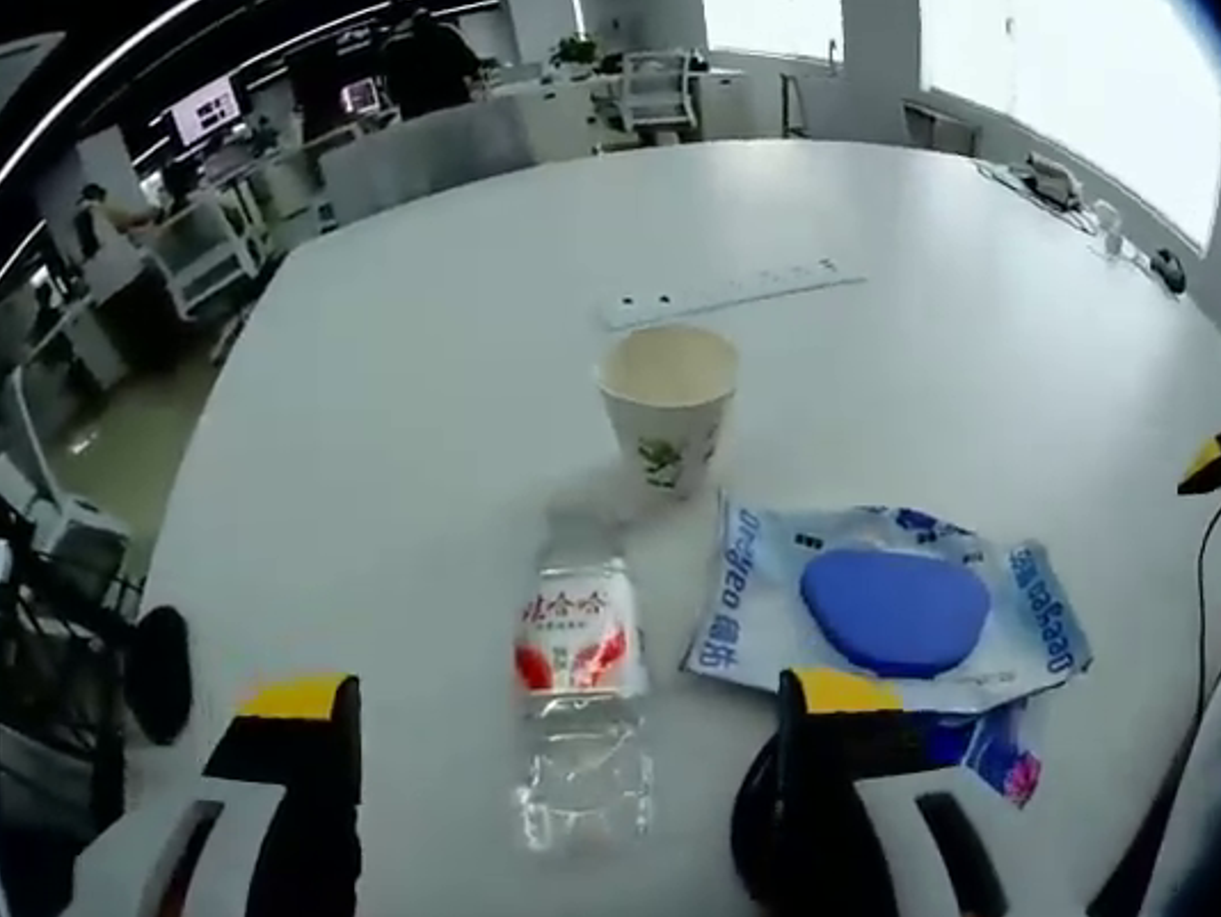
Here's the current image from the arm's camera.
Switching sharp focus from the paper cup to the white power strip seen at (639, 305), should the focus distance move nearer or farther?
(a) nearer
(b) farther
b
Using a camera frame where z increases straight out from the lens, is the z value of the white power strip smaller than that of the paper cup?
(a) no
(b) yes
a
